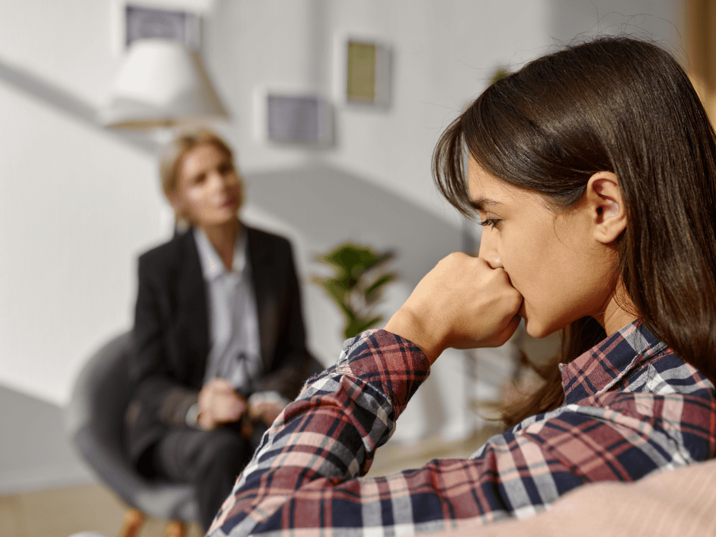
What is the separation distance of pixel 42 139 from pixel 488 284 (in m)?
2.48

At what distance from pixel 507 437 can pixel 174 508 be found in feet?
4.27

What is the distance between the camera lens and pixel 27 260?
8.62 feet

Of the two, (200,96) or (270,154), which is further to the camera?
(270,154)

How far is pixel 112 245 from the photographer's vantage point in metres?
2.77

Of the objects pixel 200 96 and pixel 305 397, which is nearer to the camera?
pixel 305 397

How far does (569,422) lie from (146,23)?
2771mm

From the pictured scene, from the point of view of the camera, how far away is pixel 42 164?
2.62m

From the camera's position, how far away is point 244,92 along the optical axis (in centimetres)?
300

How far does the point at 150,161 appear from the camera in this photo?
2.81 meters

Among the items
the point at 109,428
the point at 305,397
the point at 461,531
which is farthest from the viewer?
the point at 109,428

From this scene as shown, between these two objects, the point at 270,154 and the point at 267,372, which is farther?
the point at 270,154

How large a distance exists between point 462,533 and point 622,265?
0.37m

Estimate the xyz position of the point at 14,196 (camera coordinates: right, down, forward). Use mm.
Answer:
(-1471, -310, 2587)

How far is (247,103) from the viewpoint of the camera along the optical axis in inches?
119

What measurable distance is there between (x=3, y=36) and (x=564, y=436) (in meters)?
2.84

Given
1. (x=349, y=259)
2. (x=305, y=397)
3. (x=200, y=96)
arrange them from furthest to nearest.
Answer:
(x=349, y=259), (x=200, y=96), (x=305, y=397)

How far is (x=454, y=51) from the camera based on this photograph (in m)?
3.44

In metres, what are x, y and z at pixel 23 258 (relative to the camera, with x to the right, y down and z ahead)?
(-1.45, -0.04, 2.62)

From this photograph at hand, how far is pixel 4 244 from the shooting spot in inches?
102

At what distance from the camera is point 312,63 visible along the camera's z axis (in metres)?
3.14

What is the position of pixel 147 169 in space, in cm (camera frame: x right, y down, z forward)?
(-98, -46, 281)

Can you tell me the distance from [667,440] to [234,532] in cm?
38
